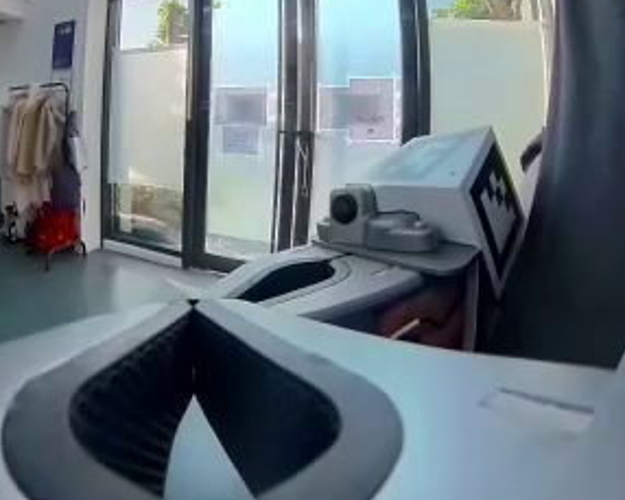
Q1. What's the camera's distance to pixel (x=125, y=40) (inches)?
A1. 85.3

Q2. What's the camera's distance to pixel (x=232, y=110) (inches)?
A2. 89.5

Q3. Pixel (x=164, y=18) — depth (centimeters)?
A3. 208.3

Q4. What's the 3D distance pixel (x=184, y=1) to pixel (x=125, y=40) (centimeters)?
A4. 68.8

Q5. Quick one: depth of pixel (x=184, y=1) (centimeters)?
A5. 201.6

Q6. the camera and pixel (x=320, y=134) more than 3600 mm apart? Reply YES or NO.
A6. NO.

